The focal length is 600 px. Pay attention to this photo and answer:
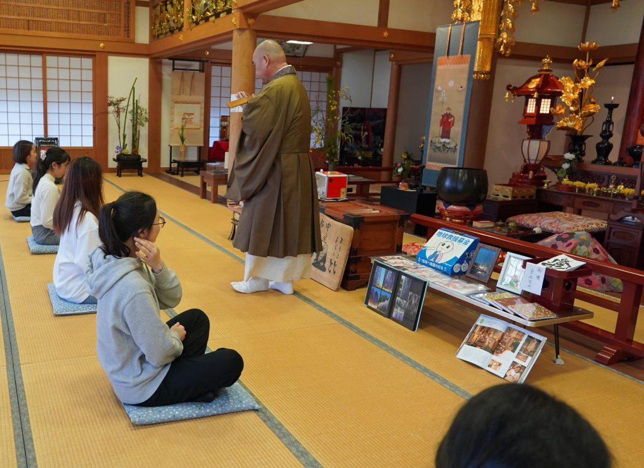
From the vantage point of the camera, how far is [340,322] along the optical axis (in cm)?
351

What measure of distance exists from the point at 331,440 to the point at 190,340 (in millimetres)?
699

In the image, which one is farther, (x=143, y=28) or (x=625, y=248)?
(x=143, y=28)

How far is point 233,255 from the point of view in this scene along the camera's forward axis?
16.2 ft

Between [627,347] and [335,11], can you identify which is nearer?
[627,347]

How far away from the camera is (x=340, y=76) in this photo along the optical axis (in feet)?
38.0

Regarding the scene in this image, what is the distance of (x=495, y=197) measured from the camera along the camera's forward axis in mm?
6375

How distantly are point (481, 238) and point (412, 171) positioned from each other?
4505mm

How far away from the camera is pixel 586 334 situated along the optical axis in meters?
3.30

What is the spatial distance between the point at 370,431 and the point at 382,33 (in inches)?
233

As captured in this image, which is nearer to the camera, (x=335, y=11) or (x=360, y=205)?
(x=360, y=205)

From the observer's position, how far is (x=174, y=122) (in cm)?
1080

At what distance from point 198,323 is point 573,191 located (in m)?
5.04

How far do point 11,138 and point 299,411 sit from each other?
926 centimetres

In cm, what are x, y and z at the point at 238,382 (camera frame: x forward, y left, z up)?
(265, 37, -66)

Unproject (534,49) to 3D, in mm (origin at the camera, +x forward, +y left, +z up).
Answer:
(7922, -2806, 2440)

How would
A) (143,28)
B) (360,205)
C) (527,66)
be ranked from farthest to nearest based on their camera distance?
1. (143,28)
2. (527,66)
3. (360,205)

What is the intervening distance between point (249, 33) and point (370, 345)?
4.39 metres

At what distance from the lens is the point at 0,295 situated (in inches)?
144

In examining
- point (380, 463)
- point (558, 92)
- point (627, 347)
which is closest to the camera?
point (380, 463)

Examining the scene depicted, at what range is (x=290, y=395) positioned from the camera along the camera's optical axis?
2578 millimetres

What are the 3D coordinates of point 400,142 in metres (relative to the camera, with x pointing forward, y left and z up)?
(11.08, -1.46, 1.69)

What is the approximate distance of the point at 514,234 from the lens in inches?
193
